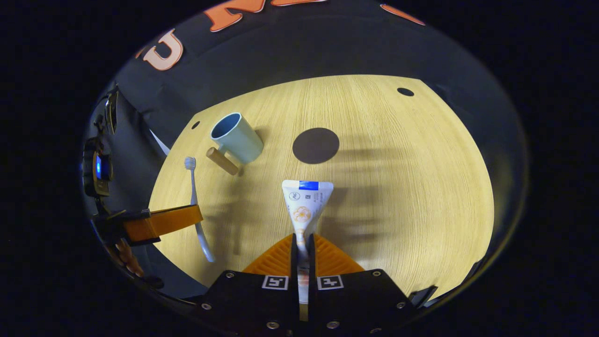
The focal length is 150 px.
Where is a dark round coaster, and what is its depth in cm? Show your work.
Pixel: (317, 141)
Endpoints: (292, 145), (339, 145)
Size in pixels = 339 − 292 = 47 px
Actual size ≈ 8.5 cm
Depth = focal length × actual size ÷ size in pixels = 150 × 8.5 ÷ 47 = 27.1 cm
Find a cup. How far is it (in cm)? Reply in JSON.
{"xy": [234, 135], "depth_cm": 22.4}
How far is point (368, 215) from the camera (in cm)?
18.2
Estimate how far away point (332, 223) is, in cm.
19.1
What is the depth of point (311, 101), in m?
0.34
